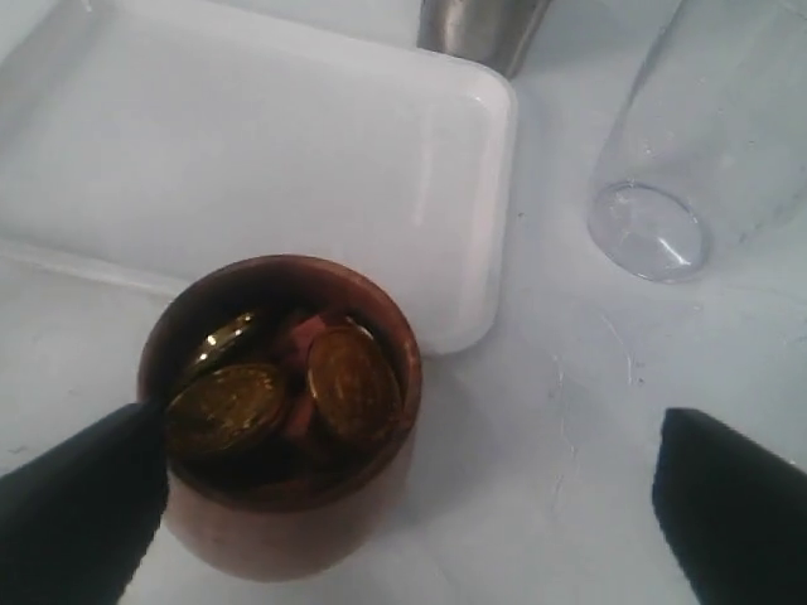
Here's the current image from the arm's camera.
With the gripper as reference, the white tray located at (x=252, y=150) sits to the left.
The axial distance from the jaws to the white tray located at (x=252, y=150) is 18.6 centimetres.
Going by the hand-eye camera, the hand must shift toward the white tray located at (x=252, y=150) up.
